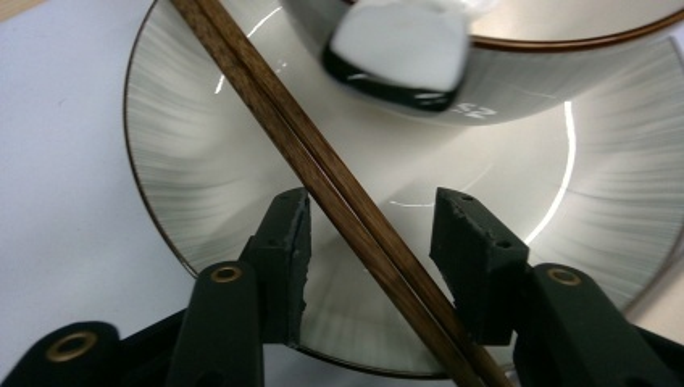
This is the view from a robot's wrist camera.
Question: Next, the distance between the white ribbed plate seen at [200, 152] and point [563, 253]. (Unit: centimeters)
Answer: Approx. 12.6 cm.

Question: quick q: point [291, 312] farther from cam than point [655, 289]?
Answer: No.

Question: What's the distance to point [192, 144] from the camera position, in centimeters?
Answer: Approx. 12.1 cm.

